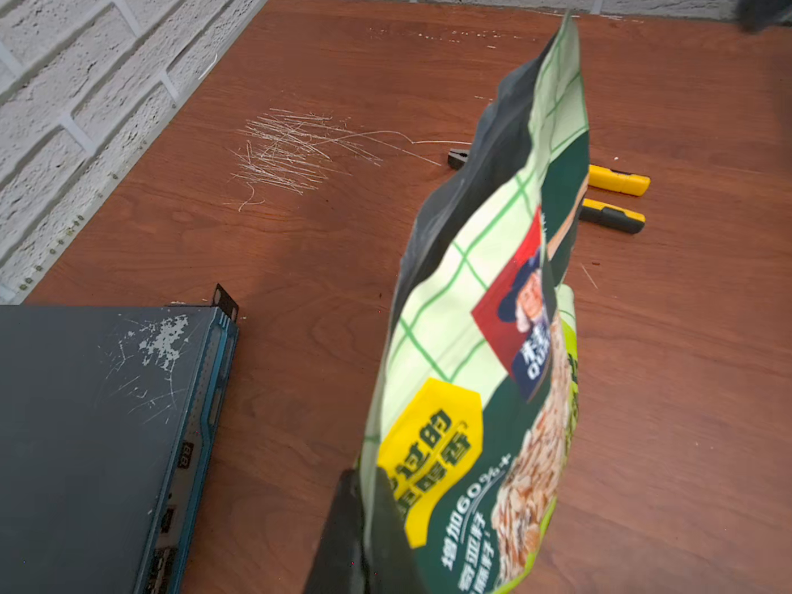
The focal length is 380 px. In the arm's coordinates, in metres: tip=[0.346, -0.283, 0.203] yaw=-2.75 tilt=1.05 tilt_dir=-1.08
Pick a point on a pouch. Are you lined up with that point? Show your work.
Pouch: pixel (478, 362)
Spot straight below the gripper: (415, 509)
Error right in the image ≈ 0.031 m
Error up in the image ≈ 0.025 m
Image right, in the arm's axes = (cos(yaw), sin(yaw)) = (cos(-2.75), sin(-2.75)) = (-0.924, -0.382)
Image up, in the arm's axes = (-sin(yaw), cos(yaw)) = (0.382, -0.924)
Move = error right × image right + error up × image up = 0.031 × (-0.924, -0.382) + 0.025 × (0.382, -0.924) = (-0.019, -0.035) m
New position = tip + move = (0.346, -0.283) + (-0.019, -0.035) = (0.327, -0.318) m
Length of the move = √((-0.019)² + (-0.035)²) = 0.040 m
Lined up (within 0.02 m)? 0.040 ≥ 0.02, so no
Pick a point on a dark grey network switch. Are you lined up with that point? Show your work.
Dark grey network switch: pixel (6, 432)
Spot straight below the gripper: (415, 509)
Error right in the image ≈ -0.282 m
Error up in the image ≈ 0.045 m
Image right, in the arm's axes = (cos(yaw), sin(yaw)) = (cos(-2.75), sin(-2.75)) = (-0.924, -0.382)
Image up, in the arm's axes = (-sin(yaw), cos(yaw)) = (0.382, -0.924)
Move = error right × image right + error up × image up = -0.282 × (-0.924, -0.382) + 0.045 × (0.382, -0.924) = (0.278, 0.066) m
New position = tip + move = (0.346, -0.283) + (0.278, 0.066) = (0.624, -0.217) m
Length of the move = √(0.278² + 0.066²) = 0.286 m
Lined up (within 0.02 m)? 0.286 ≥ 0.02, so no
